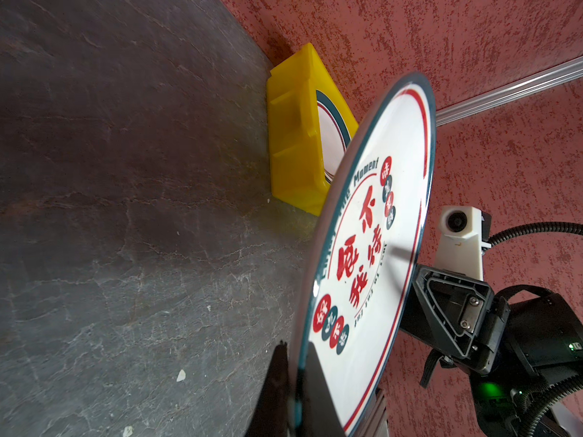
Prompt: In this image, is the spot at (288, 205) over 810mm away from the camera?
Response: no

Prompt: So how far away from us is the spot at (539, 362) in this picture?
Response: 231mm

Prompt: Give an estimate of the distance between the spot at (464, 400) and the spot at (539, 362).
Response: 551mm

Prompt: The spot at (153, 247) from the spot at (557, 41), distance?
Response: 876mm

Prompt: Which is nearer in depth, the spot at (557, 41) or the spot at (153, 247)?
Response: the spot at (153, 247)

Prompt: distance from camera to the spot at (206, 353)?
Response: 249mm

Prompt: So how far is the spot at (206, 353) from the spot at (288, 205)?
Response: 260mm

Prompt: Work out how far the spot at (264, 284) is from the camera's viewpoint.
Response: 345mm

